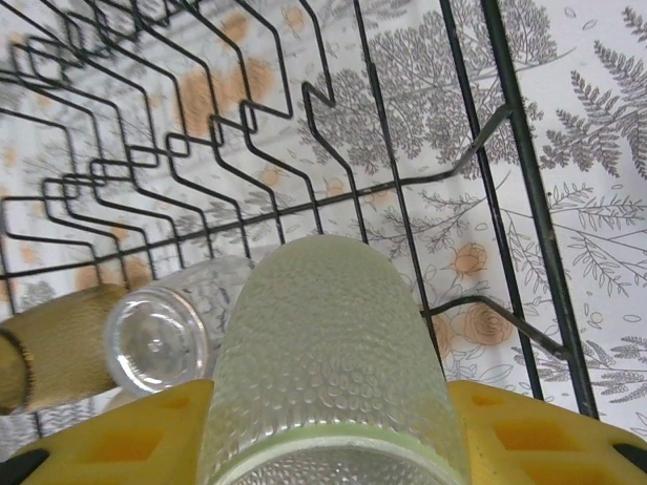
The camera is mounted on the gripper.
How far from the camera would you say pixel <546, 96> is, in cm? 22.6 centimeters
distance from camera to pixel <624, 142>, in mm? 216 millimeters
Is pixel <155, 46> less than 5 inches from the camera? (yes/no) No
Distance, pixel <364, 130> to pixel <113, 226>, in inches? 8.3 inches
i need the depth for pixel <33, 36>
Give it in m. 0.339 meters
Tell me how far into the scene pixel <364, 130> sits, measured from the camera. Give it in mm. 259 millimeters
